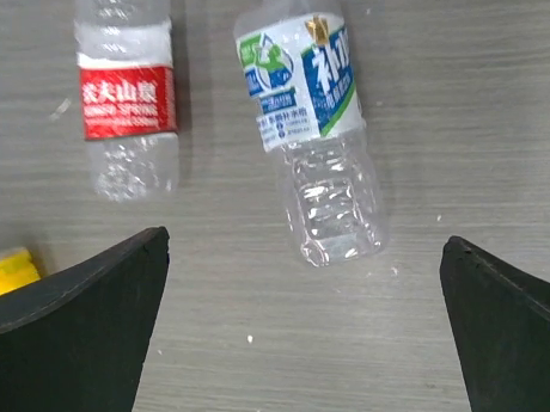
Question: If the aim is to nudge the red label at <126, 100> so it ends up nearer the blue-white label at <297, 61>, should the gripper contact the red label at <126, 100> on its right or left side from the camera's perspective?
Answer: left

Question: Viewing this photo the right way up, on which side of the blue-white label at <297, 61> does the red label at <126, 100> appear: left or right?
Answer: left

